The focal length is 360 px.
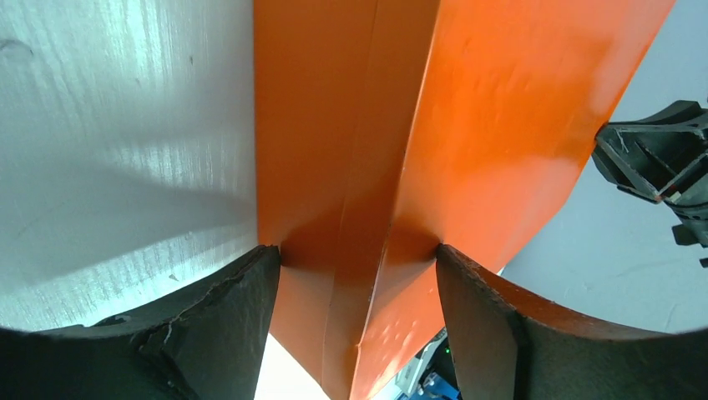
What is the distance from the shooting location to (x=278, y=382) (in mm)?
243

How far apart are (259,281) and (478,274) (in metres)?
0.069

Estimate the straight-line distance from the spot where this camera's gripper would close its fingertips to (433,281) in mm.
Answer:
39

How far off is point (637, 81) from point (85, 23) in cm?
78.5

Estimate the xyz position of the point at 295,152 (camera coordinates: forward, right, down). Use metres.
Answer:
(0.119, -0.021, -0.017)

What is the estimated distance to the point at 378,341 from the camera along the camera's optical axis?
0.144 metres

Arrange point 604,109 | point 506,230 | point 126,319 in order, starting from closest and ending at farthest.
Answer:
point 126,319, point 506,230, point 604,109

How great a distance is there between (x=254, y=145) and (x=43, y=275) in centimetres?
7.4

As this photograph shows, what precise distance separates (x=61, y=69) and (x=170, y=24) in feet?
0.093

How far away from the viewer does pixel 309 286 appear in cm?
14.2

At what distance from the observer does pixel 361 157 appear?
101 millimetres

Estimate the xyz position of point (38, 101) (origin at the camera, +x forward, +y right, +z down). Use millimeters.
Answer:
(84, -75, -24)

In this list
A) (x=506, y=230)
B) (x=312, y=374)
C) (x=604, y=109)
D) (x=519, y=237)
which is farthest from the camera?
(x=604, y=109)

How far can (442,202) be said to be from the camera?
0.126 m

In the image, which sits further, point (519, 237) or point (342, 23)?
point (519, 237)

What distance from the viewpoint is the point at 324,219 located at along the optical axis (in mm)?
121

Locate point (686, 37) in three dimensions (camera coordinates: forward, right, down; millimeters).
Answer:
(564, 516, -262)

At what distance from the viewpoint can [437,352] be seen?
26.48 inches

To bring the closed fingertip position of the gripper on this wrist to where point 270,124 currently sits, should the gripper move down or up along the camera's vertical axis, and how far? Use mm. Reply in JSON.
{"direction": "up", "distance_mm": 46}

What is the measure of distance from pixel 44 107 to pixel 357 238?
3.40 inches

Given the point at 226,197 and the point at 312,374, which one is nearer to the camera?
the point at 226,197

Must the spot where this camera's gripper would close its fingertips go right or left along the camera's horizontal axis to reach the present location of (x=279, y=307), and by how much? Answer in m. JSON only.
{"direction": "left", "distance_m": 0.035}

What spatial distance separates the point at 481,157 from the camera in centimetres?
13.4

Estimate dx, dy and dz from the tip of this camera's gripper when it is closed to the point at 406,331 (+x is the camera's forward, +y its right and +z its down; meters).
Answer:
(0.015, 0.023, 0.040)

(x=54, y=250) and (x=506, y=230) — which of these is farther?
(x=506, y=230)

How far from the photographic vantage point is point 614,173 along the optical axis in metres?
0.360

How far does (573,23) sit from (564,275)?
79.9 cm
